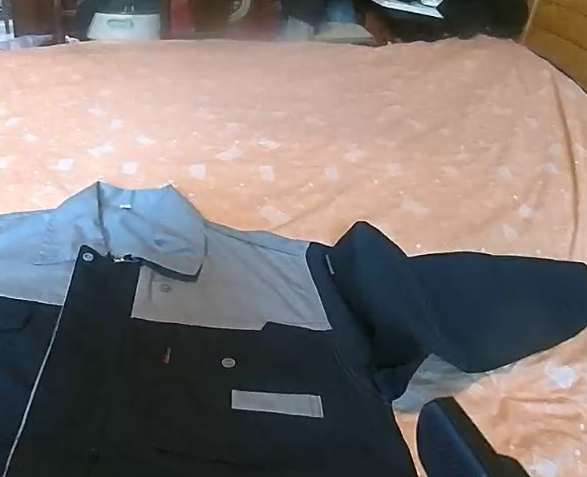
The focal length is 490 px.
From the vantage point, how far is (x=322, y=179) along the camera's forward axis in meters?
0.728

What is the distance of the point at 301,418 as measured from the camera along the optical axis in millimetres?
367

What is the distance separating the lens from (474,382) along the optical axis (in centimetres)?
44.6

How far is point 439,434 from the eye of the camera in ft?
0.343

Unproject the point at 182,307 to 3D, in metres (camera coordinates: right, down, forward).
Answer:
(-0.104, 0.065, 0.459)

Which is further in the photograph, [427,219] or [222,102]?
[222,102]

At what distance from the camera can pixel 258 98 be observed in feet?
3.236

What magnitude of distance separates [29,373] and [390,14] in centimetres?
150.2

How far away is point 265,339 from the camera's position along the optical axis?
433 millimetres

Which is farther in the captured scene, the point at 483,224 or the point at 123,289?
the point at 483,224

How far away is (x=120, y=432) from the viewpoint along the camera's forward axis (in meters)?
0.327

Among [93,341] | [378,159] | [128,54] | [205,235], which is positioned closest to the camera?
[93,341]

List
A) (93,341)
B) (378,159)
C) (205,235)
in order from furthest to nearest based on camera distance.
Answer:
(378,159) > (205,235) > (93,341)

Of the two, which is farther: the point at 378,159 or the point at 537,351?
the point at 378,159

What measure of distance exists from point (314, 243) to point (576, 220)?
0.414 m

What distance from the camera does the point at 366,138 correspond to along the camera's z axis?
2.815 ft

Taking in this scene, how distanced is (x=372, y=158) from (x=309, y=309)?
39.2cm

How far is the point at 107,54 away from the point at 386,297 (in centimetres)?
107.5

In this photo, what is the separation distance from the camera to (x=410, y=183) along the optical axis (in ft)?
2.429

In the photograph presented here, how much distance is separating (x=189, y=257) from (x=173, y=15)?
4.962ft

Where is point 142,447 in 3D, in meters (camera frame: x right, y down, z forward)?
(-0.104, 0.148, 0.320)

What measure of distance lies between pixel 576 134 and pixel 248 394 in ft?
2.620

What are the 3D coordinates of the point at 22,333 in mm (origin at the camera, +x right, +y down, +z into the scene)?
(-238, 82, 388)
